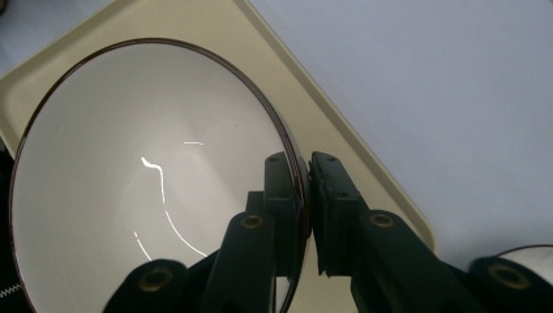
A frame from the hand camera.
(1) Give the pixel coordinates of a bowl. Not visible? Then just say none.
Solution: column 132, row 189
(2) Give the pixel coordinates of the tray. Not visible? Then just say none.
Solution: column 339, row 131
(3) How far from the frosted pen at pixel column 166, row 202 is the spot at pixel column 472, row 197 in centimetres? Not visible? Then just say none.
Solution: none
